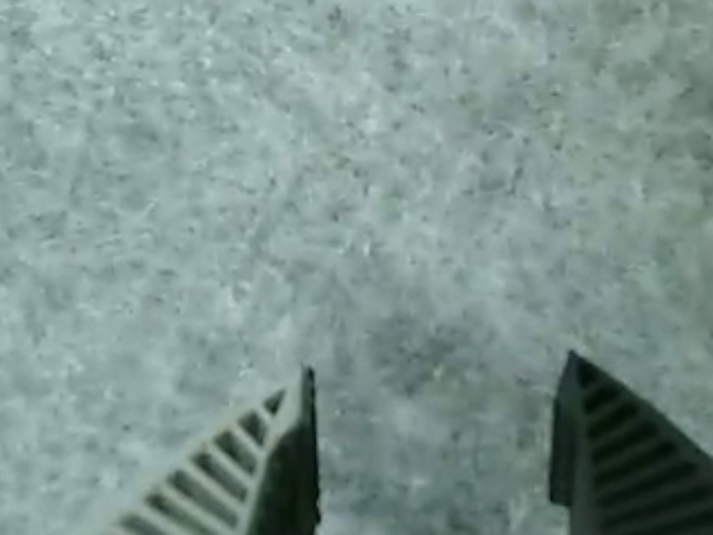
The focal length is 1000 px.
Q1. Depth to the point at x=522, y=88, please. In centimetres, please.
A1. 16.1

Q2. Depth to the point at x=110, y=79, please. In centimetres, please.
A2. 15.7

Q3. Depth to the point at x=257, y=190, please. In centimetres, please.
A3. 15.7

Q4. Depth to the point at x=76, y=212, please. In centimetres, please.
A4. 15.6

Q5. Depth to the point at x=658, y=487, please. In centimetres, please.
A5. 10.4

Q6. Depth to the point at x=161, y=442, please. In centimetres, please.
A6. 15.4

